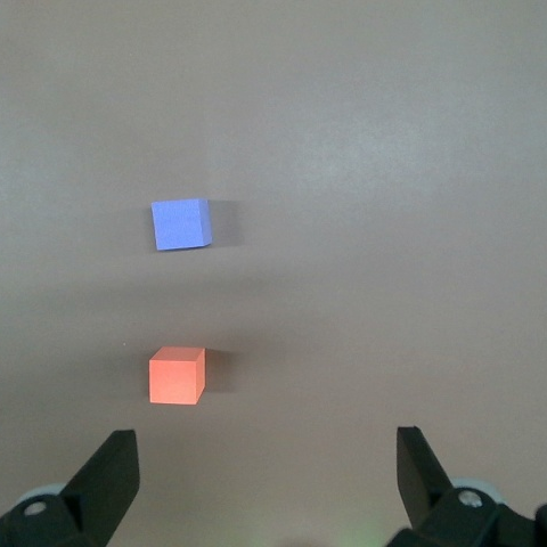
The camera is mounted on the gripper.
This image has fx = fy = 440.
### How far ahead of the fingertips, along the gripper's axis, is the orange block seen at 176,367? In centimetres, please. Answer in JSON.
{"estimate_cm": 40.7}

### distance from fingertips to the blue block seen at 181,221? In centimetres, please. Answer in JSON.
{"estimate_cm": 42.6}

